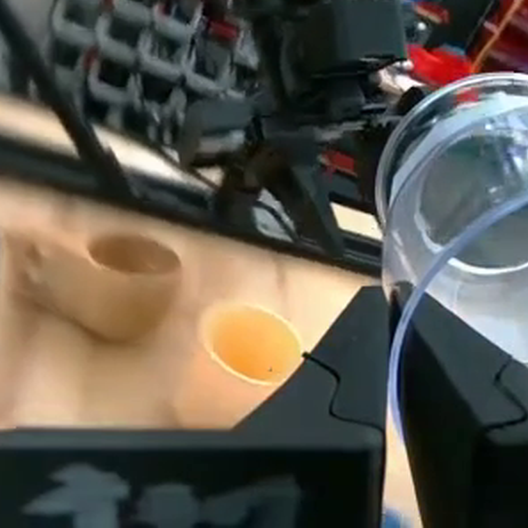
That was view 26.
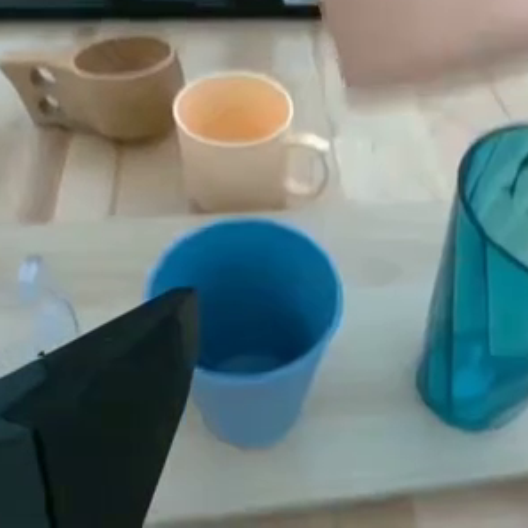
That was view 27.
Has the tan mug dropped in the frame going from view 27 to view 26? yes
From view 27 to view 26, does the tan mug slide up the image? no
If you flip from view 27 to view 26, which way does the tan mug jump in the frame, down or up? down
